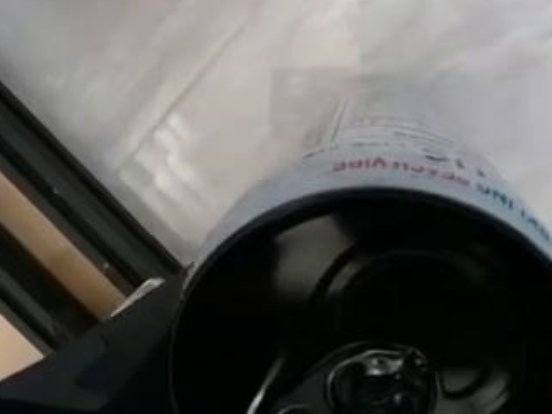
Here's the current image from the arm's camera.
What's the distance to the spot at (349,101) from the camera position?
=> Estimated at 8.0 inches.
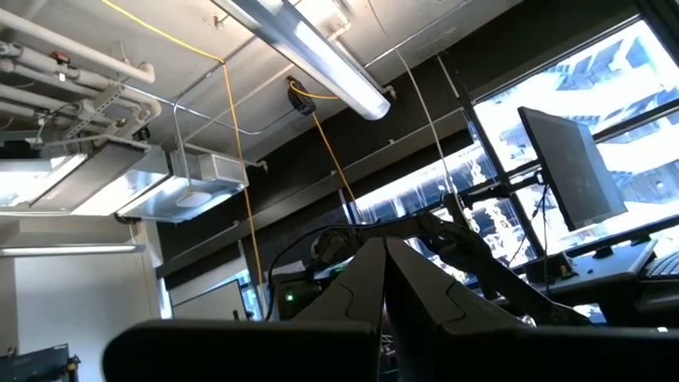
What's the distance to the spot at (388,146) from the camera position?
=> Estimated at 120.1 inches.
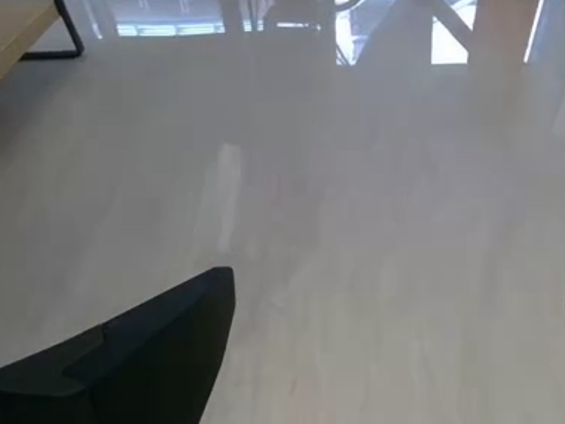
What's the distance to the spot at (420,204) from the camera position?
=> Estimated at 10.1 inches.
